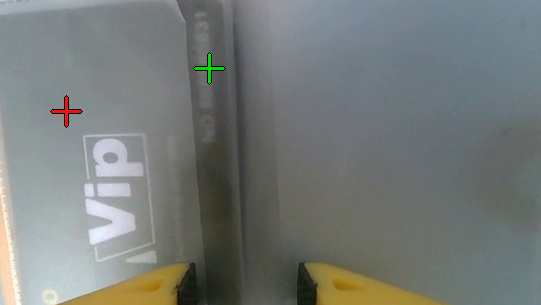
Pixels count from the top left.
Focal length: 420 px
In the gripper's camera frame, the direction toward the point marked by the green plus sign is up.
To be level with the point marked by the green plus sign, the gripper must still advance 1.4 cm.
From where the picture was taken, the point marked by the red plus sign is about 9.3 cm away.
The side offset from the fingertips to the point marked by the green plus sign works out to 0.8 cm left.
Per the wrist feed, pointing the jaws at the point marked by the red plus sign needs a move up.
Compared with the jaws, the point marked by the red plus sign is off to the left.
